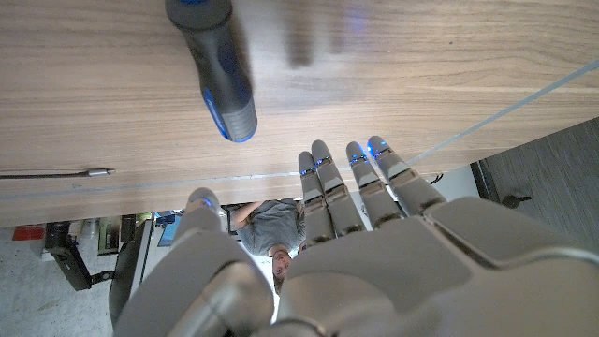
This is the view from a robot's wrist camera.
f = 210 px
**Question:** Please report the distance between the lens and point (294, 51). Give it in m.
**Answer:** 0.145m

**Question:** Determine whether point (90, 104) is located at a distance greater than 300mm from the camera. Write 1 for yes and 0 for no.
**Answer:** 0

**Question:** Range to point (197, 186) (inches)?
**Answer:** 15.8in

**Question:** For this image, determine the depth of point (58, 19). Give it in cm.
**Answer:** 10.7cm

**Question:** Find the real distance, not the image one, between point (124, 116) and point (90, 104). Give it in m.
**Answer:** 0.022m

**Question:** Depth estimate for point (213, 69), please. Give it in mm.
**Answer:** 113mm

